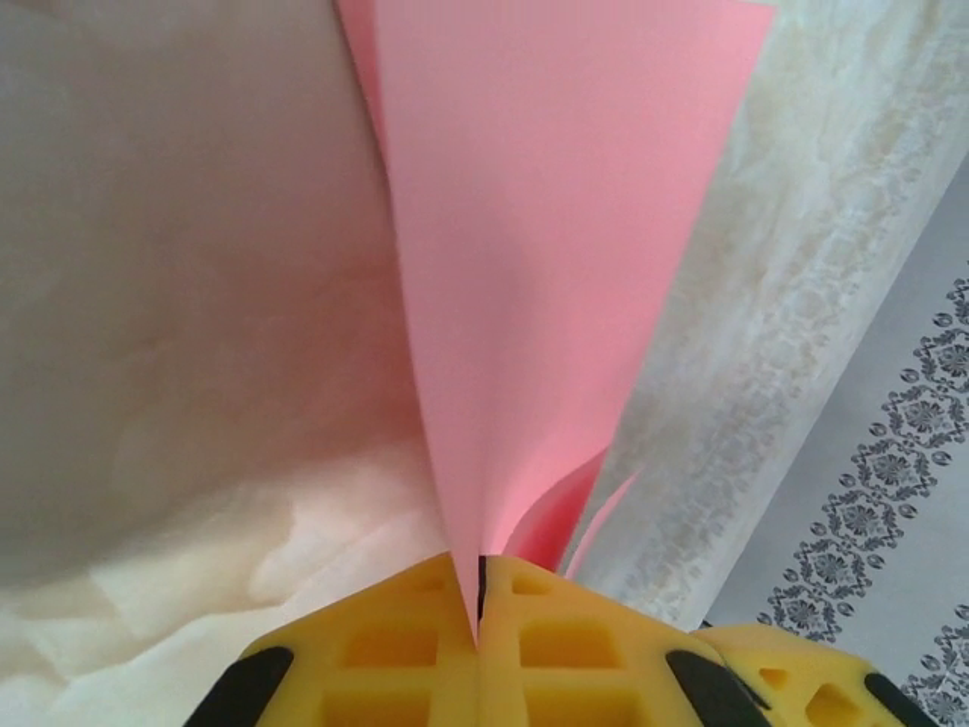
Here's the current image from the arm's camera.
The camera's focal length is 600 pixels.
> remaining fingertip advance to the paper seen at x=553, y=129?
4.1 cm
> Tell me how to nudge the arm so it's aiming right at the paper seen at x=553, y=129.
right: 1.2 cm; up: 6.4 cm
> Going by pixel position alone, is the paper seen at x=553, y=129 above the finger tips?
yes
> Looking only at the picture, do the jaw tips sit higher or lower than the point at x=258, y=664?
higher
